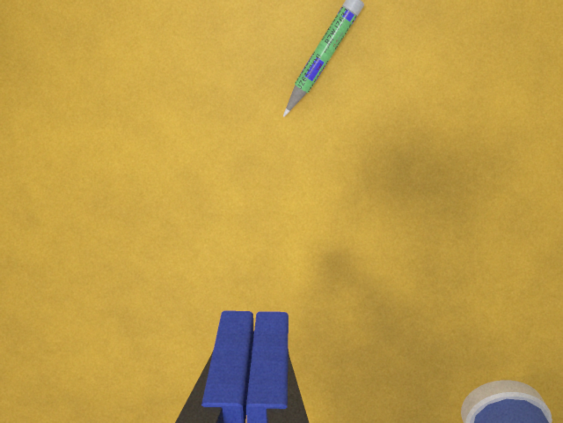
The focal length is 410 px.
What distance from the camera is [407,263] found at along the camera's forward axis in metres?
0.414

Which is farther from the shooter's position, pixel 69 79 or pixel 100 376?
pixel 100 376

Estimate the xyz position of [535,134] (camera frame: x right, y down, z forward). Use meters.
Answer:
(0.221, -0.067, 0.356)

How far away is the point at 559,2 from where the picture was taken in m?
0.319

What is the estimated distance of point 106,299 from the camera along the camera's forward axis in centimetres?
46.8

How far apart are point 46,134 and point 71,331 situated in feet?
0.784

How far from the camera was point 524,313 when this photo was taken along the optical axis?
1.380ft

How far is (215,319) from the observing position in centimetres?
46.3

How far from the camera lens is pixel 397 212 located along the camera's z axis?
0.395m

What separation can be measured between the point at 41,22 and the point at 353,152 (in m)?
0.303

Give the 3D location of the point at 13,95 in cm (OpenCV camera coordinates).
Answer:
(-25.7, -11.1, 39.1)

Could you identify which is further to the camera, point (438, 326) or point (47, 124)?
point (438, 326)

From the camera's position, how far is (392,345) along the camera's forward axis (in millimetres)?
452

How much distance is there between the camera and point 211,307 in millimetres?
458

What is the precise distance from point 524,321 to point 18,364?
1.972 ft

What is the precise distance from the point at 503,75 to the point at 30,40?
1.369 ft

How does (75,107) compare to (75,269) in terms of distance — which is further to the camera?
(75,269)
